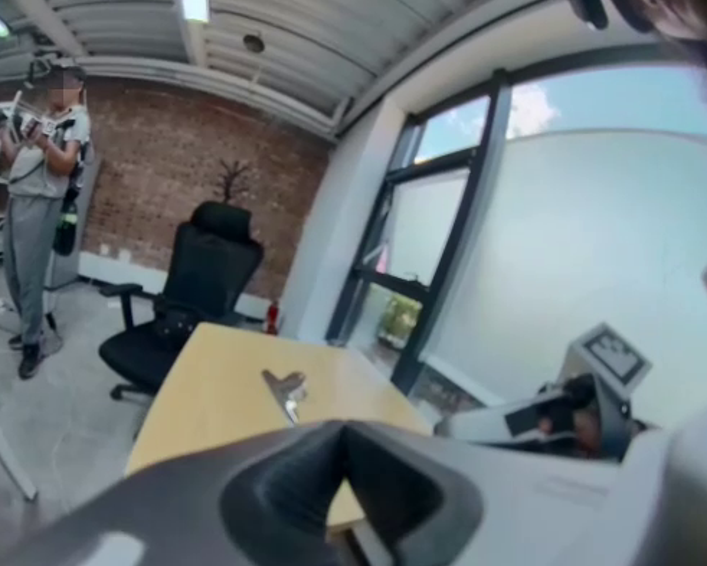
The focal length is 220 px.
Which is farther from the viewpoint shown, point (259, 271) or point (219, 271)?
point (259, 271)

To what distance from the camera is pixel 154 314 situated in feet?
2.943

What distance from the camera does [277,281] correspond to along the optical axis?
2771 mm

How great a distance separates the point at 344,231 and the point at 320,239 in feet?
1.015

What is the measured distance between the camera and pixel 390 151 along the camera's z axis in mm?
1856

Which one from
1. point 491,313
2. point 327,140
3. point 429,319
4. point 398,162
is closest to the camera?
point 491,313

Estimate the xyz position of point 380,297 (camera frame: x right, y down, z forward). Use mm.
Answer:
(228, 118, 1799)

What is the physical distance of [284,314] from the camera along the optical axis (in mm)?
2418

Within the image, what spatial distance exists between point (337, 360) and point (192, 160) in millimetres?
2817

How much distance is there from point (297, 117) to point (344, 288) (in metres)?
2.124

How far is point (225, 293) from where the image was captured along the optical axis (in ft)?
3.506

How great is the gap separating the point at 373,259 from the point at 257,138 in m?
2.108

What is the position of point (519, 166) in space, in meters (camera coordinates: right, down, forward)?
(0.852, -0.625, 0.934)

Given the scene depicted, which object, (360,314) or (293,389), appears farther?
(360,314)

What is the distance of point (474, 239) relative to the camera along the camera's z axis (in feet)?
3.434

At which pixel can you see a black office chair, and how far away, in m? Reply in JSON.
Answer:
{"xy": [189, 297], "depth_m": 1.009}

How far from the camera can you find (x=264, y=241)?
2.608 metres

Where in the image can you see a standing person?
[29, 190]

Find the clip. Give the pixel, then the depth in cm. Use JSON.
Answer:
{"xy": [287, 389], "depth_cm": 41.7}

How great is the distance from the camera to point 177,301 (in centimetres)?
96.6
